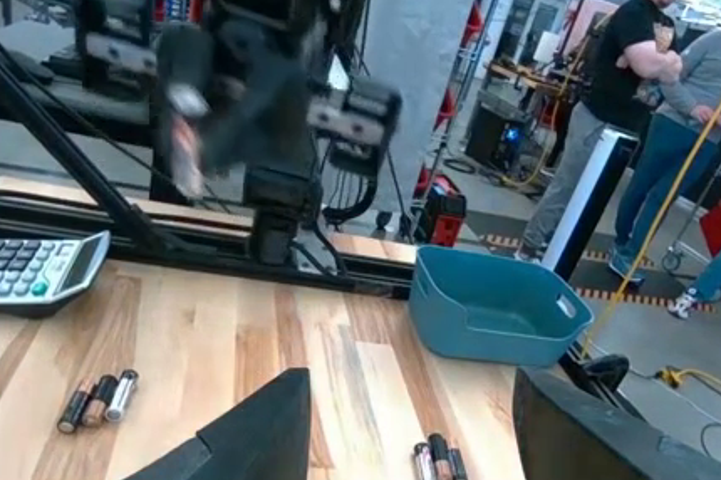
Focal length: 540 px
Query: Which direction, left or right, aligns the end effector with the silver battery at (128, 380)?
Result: left
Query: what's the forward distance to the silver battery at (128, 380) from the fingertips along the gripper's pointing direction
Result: around 12 in
